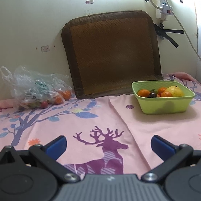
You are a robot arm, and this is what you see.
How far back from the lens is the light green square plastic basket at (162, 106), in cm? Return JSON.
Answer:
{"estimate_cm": 30.8}
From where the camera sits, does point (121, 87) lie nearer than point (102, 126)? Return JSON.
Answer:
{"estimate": false}
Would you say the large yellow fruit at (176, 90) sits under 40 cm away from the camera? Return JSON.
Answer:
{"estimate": true}
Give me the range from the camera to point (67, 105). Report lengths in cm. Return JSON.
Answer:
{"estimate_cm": 45.6}
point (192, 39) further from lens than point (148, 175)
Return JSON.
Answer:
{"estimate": true}
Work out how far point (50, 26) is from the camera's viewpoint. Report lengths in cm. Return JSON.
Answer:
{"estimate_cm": 44.6}
